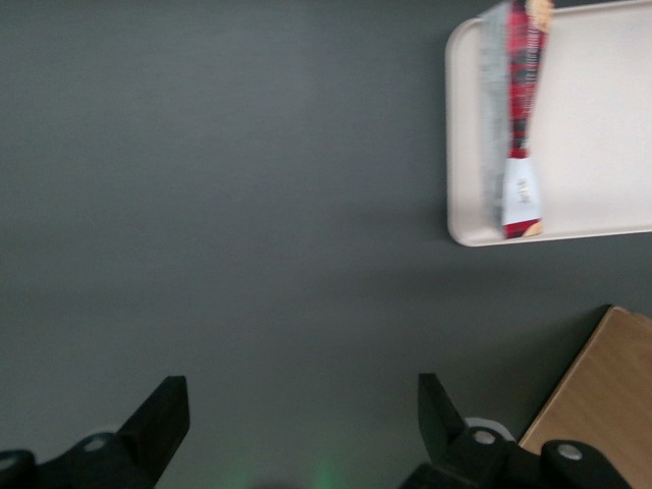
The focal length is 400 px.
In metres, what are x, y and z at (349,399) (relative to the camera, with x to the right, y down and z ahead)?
(0.032, 0.229, 0.603)

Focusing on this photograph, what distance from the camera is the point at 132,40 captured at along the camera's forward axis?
0.458 metres

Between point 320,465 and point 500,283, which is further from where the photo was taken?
point 320,465

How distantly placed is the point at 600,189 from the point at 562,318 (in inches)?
7.14

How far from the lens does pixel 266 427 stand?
62.4 centimetres

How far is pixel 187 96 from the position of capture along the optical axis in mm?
475

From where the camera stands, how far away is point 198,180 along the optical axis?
0.506 m

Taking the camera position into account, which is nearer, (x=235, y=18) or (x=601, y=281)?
(x=235, y=18)

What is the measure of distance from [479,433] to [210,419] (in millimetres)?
607

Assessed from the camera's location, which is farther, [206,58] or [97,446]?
[206,58]

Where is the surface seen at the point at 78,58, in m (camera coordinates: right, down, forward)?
(-0.296, -0.227, 0.465)

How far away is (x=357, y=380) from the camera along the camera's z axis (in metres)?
0.591

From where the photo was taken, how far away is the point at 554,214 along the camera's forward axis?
0.504 meters

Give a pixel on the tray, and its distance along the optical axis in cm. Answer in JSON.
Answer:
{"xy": [596, 132], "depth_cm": 47.2}

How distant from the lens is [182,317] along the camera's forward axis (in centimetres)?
56.8

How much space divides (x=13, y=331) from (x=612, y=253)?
0.854 meters

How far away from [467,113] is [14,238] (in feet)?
2.025

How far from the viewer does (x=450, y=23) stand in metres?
0.444
